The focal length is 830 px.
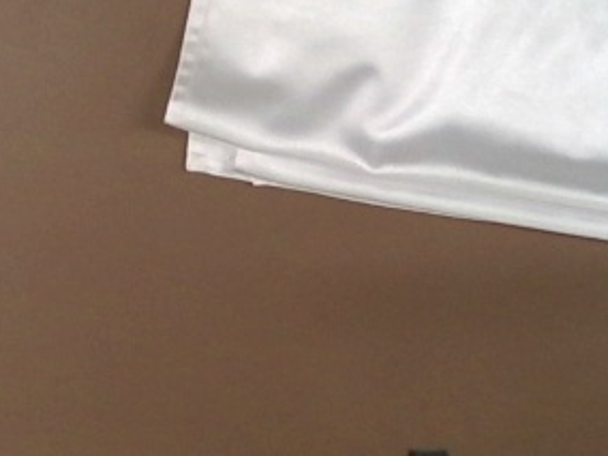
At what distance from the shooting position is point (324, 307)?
571 millimetres

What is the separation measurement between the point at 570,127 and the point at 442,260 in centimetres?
12.1

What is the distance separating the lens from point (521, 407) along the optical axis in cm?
59.5

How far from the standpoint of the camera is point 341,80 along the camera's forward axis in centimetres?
54.1

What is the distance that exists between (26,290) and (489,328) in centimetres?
31.5

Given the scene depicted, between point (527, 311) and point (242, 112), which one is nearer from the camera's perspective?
point (242, 112)

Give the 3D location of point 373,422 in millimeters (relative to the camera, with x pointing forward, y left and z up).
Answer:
(587, -46, -133)

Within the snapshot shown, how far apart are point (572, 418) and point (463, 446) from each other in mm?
77

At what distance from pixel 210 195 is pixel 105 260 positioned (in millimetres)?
83

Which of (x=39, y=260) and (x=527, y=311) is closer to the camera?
(x=39, y=260)

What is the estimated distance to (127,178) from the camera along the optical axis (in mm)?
546

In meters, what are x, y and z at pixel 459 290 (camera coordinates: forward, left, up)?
(0.578, -0.103, -0.041)

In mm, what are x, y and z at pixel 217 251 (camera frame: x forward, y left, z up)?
(559, 59, -15)

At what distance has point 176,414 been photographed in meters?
0.574

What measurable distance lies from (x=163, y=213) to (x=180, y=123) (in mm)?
65

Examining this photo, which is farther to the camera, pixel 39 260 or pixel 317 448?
pixel 317 448

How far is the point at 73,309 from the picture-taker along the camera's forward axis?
0.556 metres

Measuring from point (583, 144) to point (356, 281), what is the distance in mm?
174

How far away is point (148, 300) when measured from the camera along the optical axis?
560 millimetres

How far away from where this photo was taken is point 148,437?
1.887 feet

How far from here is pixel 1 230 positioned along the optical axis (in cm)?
54.3
